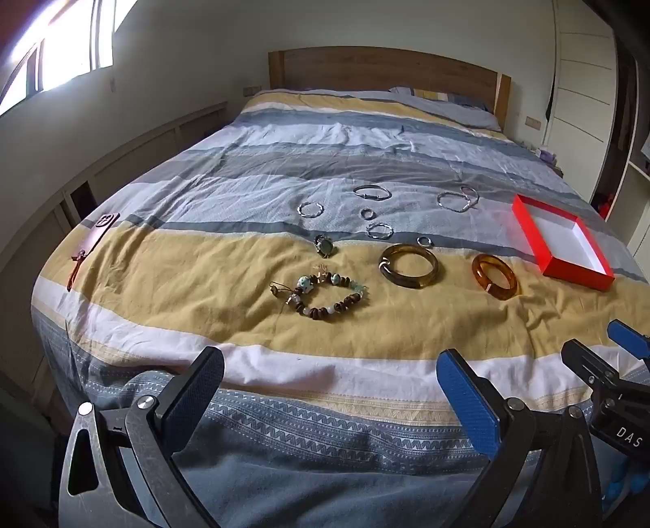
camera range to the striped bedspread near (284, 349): 230 mm
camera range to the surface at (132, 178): 1004 mm
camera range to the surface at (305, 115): 1046 mm
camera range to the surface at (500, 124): 1335 mm
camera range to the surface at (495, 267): 302 mm
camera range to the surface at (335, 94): 1267 mm
